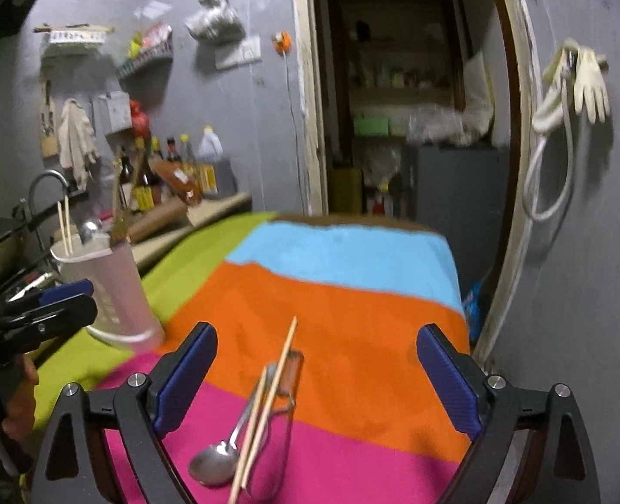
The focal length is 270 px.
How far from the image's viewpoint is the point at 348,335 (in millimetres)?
270

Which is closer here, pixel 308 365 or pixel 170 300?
pixel 308 365

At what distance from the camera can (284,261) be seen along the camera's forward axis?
40.6 cm

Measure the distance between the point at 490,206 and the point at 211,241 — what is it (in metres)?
1.151

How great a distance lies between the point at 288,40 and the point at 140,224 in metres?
0.682

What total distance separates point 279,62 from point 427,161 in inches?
27.79

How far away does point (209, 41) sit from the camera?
0.628m

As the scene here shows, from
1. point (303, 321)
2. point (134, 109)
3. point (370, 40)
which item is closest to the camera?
point (303, 321)

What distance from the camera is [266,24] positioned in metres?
0.614

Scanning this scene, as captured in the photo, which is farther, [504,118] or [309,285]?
[504,118]

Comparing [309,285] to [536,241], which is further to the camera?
[536,241]

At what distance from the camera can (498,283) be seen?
830mm

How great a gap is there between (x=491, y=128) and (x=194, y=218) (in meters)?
1.538

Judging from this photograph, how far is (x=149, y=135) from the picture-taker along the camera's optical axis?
2.945ft

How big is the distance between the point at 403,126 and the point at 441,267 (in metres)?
1.750

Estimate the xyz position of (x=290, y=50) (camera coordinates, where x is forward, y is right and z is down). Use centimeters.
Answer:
(64.9, -6.2, -61.7)

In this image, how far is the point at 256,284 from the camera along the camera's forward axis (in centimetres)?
36.1

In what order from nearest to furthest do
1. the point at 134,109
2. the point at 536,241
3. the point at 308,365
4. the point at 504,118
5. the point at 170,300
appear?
the point at 308,365
the point at 170,300
the point at 536,241
the point at 134,109
the point at 504,118

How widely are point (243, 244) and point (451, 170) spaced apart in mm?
949

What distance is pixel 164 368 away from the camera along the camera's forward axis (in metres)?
0.072

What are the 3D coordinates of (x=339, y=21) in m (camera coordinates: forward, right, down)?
(1.464, 0.220, -1.770)

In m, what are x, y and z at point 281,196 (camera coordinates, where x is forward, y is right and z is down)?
(0.876, -0.096, -0.186)

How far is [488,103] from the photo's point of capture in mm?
1055
